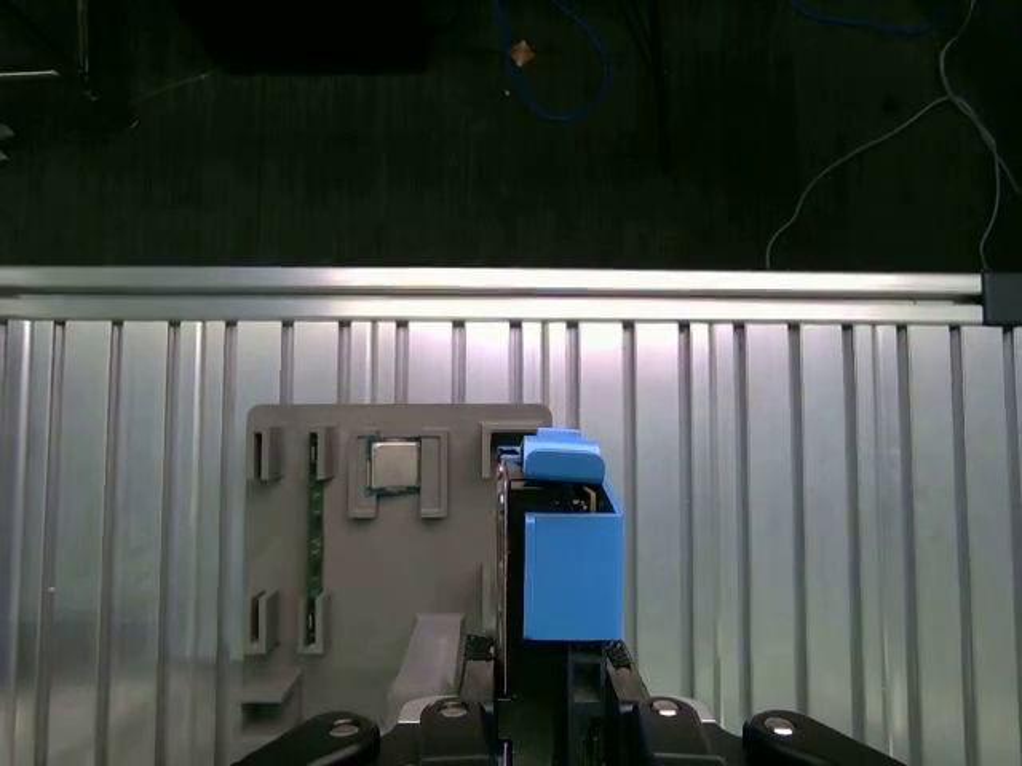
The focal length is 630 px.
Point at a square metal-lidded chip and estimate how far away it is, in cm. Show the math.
Location: (392, 458)
Edge pixels: (371, 465), (419, 465)
Size in the image = 419 - 371 = 48 px
True size ~ 3.1 cm
Distance = focal length * true size / size in the image = 630 * 3.1 / 48 = 40.7 cm
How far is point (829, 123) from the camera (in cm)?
128.7
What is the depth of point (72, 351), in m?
0.429
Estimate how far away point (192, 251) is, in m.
1.241
